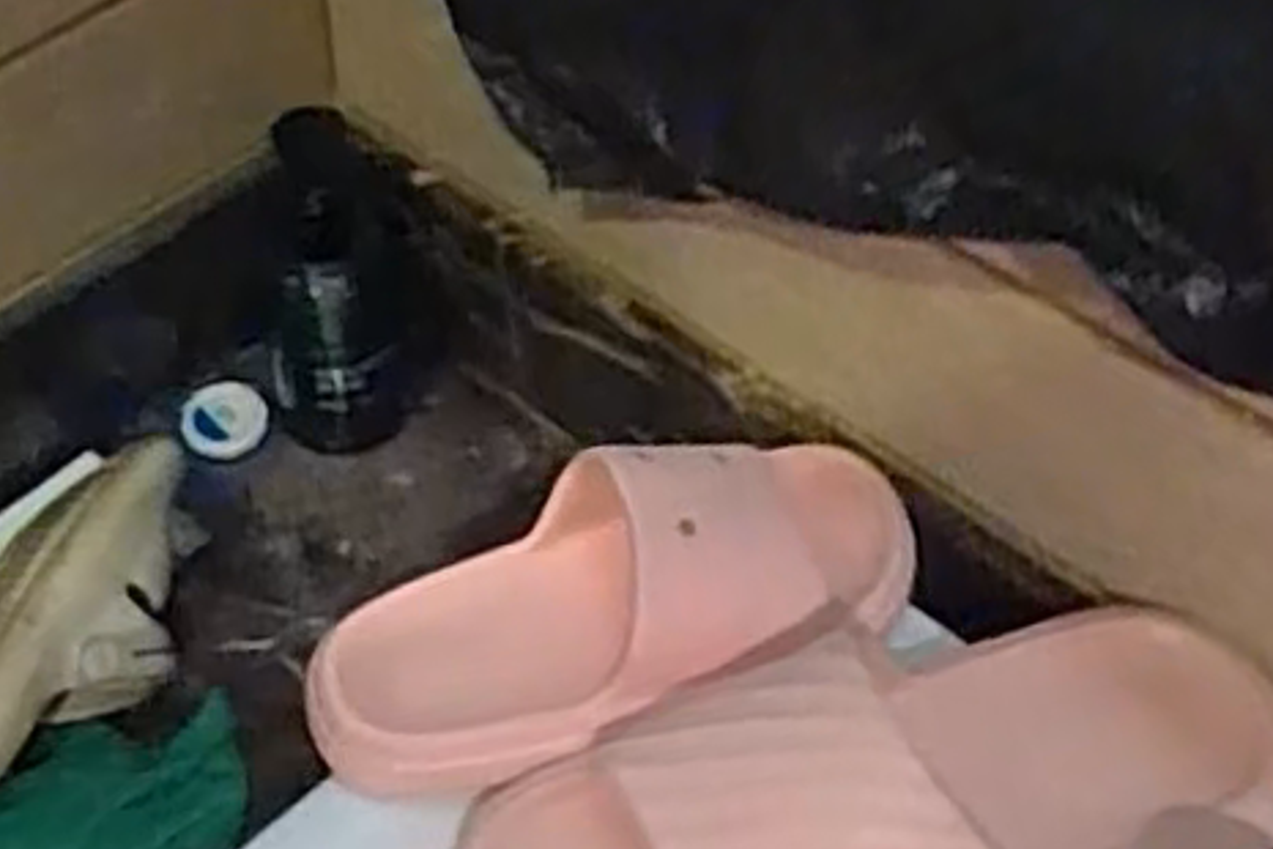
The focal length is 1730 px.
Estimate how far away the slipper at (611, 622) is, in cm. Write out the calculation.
Edges: (307, 729), (895, 489)
Physical size parallel to the image plane ≈ 21.7 cm
Apparent size = √((895 − 307)² + (729 − 489)²) = 635 px
Depth = focal length × physical size / apparent size = 1730 × 21.7 / 635 = 59.1 cm
